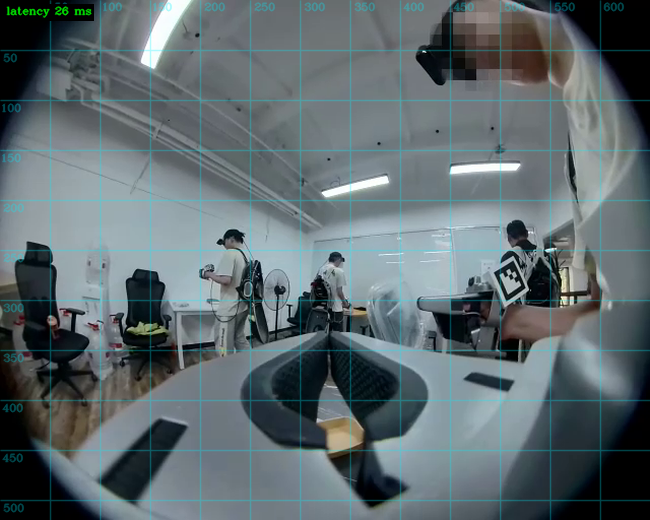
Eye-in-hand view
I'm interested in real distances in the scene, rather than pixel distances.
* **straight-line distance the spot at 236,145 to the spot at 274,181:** 1.05m
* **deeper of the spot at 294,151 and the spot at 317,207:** The spot at 317,207
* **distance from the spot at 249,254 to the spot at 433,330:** 3.63m
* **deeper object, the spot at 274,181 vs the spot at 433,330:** The spot at 274,181
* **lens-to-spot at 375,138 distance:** 2.30m
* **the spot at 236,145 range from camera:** 2.14m
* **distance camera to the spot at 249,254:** 2.68m
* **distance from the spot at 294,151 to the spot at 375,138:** 1.58m
